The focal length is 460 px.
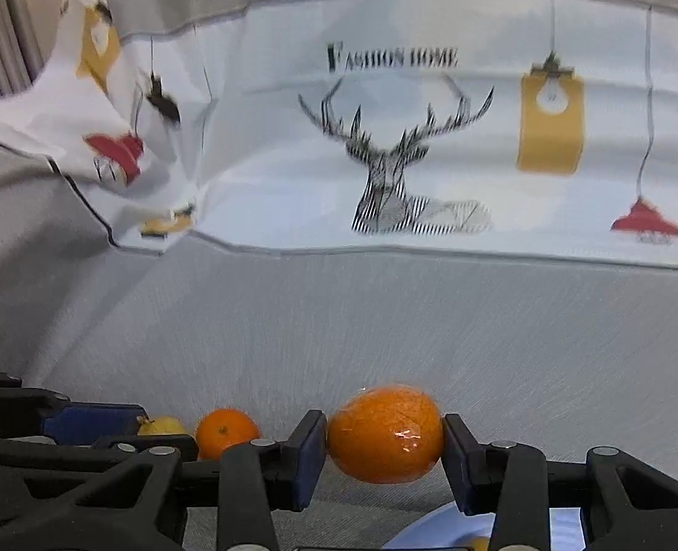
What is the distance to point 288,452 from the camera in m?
0.105

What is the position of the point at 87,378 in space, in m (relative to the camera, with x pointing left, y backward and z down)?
(0.200, -0.318, 0.076)

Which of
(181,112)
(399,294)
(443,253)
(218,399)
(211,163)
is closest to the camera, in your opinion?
(218,399)

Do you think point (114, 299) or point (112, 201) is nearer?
point (114, 299)

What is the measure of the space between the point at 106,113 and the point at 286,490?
0.428 meters

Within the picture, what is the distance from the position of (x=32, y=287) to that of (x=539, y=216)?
17.87 inches

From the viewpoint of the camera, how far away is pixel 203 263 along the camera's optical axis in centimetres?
39.3

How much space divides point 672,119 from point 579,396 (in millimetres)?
304

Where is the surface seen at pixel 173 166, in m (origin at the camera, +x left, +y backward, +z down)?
(0.198, -0.515, -0.131)

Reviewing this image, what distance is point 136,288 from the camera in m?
0.377

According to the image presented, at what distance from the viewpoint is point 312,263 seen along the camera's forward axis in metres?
0.385

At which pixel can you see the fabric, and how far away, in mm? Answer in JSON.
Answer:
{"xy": [512, 149], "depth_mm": 410}

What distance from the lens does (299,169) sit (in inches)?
18.97

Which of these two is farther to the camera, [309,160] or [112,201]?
[309,160]

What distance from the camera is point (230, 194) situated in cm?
46.1

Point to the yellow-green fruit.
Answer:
(162, 426)

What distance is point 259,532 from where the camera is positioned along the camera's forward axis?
0.062 metres

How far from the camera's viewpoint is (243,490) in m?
0.077

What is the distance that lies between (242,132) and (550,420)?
1.378 feet
